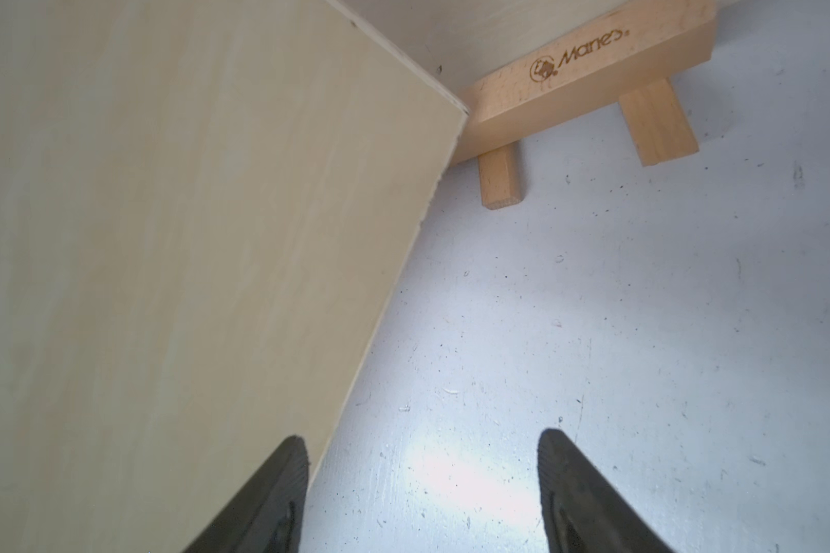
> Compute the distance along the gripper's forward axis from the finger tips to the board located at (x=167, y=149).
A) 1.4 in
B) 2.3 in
B) 2.3 in
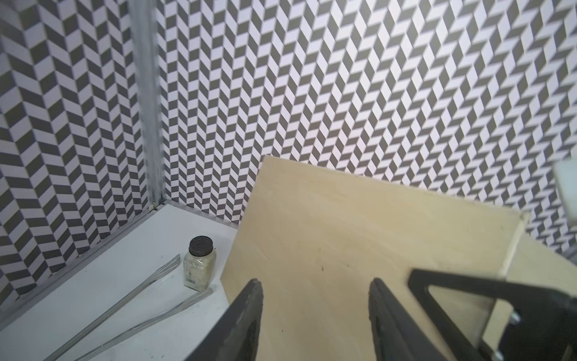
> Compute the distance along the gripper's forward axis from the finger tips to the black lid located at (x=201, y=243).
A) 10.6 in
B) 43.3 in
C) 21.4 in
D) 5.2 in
A) 10.6 in
